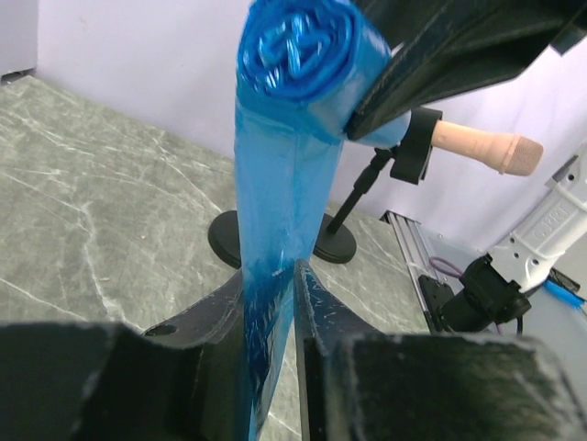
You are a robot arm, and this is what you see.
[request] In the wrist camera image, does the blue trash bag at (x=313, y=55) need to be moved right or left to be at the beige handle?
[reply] right
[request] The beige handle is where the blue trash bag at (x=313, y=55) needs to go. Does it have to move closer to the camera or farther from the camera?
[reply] farther
